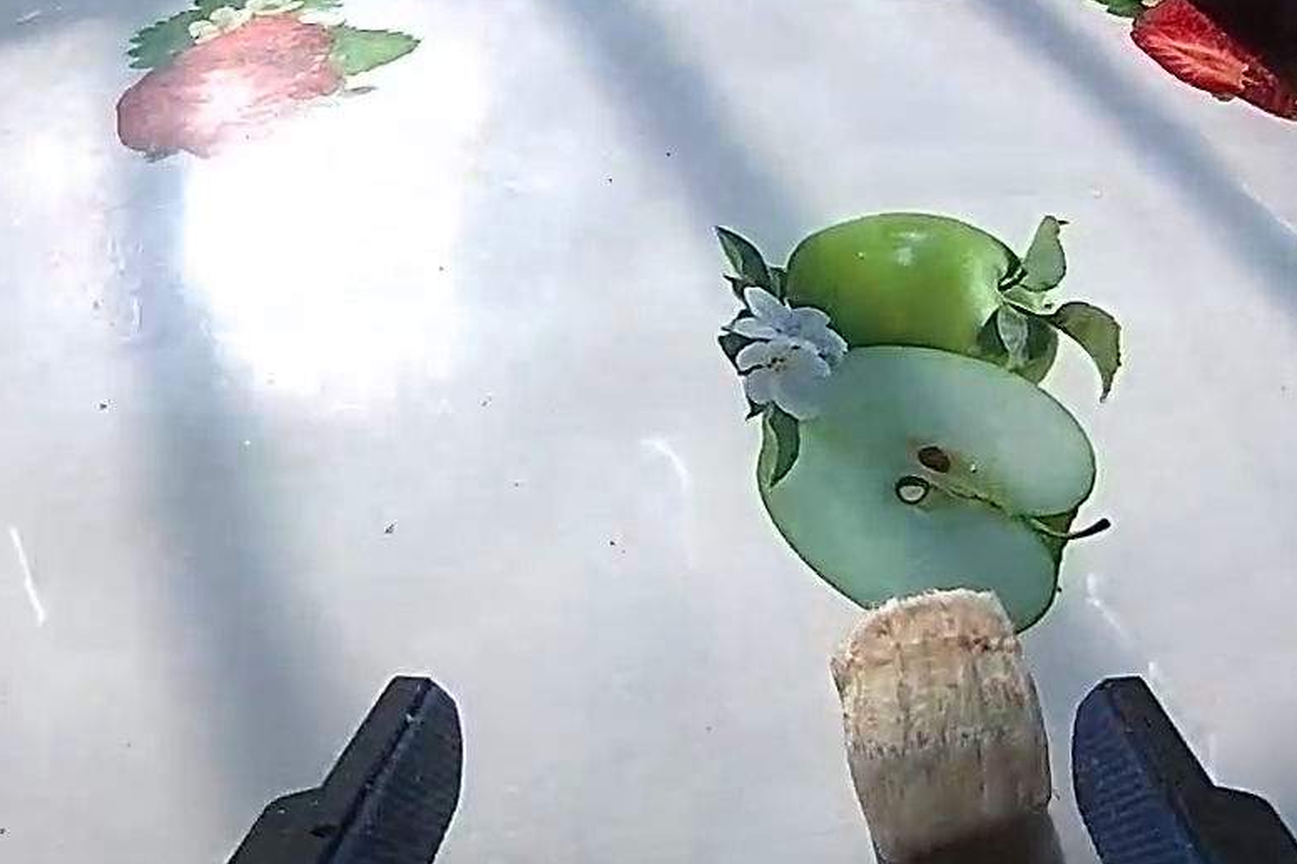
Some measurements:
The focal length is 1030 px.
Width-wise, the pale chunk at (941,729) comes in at 1.0 in.
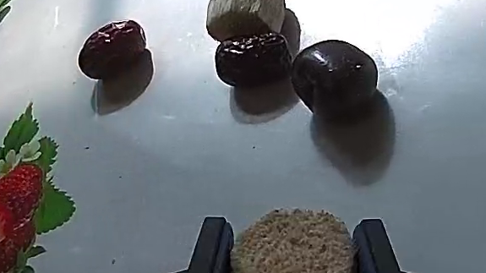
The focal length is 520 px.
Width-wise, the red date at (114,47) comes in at 0.9 in.
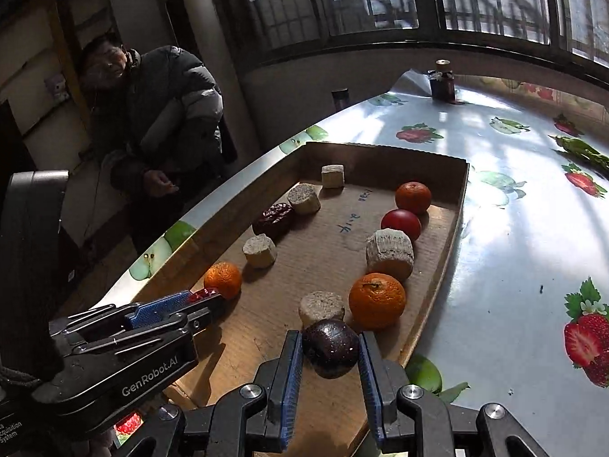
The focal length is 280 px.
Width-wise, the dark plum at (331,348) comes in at 0.9 in.
